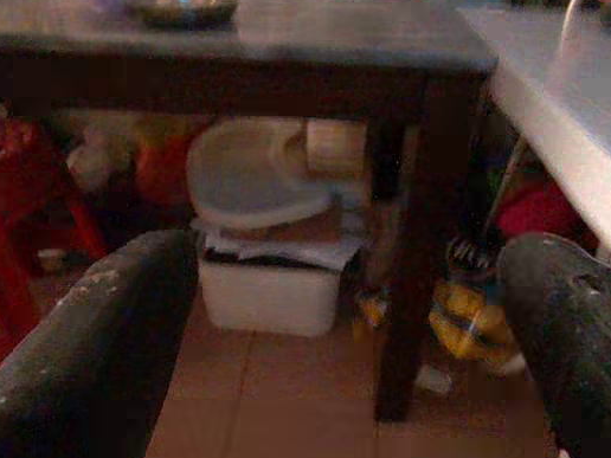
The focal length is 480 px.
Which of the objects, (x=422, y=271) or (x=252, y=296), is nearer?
(x=422, y=271)

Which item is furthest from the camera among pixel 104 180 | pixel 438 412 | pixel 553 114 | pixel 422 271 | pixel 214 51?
pixel 104 180

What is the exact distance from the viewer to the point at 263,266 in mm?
941

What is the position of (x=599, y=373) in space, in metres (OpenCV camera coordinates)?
(0.041, 0.020, 0.065)

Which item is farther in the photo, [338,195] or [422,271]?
[338,195]

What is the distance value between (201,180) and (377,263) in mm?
410

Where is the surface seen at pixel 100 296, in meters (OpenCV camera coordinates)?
(-0.029, 0.010, 0.069)

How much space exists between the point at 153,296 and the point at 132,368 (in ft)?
0.040

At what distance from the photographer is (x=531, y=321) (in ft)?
0.279

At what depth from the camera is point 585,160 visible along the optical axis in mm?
303

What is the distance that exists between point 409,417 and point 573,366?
0.921 metres

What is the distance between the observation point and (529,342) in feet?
0.281

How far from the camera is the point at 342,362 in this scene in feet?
3.331

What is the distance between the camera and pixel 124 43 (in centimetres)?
50.7

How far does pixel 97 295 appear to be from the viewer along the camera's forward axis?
0.227 ft

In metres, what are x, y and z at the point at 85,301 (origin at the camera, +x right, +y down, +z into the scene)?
(-0.031, 0.010, 0.068)

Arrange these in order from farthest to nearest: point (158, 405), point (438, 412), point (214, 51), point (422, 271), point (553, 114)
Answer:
1. point (438, 412)
2. point (422, 271)
3. point (214, 51)
4. point (553, 114)
5. point (158, 405)

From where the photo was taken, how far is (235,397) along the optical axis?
94.8 cm

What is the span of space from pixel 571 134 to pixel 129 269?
33.2 centimetres

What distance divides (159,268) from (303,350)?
995 millimetres

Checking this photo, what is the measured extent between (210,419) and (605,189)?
0.819 metres

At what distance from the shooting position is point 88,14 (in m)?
0.589

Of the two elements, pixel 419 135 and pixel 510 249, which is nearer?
pixel 510 249
